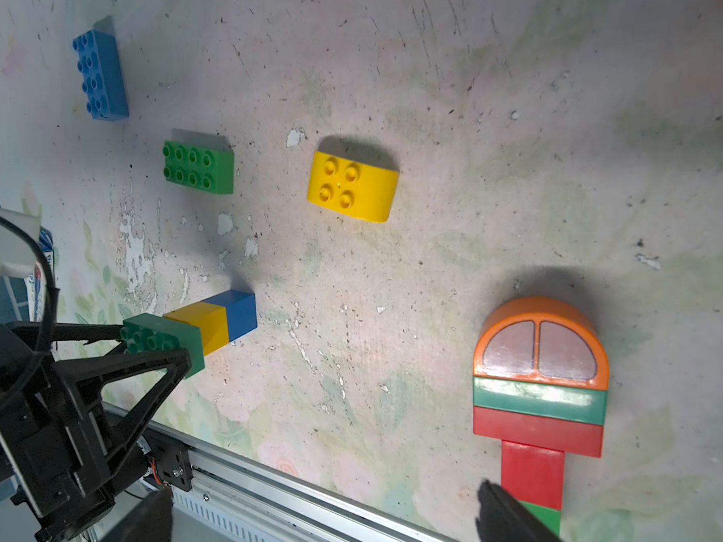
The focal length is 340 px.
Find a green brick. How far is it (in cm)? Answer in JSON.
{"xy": [196, 167], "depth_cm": 28.5}
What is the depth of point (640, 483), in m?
0.20
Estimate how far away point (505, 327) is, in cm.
18.4
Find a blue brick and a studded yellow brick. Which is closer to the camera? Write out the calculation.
Blue brick: pixel (95, 46), depth ≈ 31.2 cm
Studded yellow brick: pixel (354, 188), depth ≈ 22.1 cm
Depths: 22.1 < 31.2
Answer: studded yellow brick
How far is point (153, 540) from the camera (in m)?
0.08
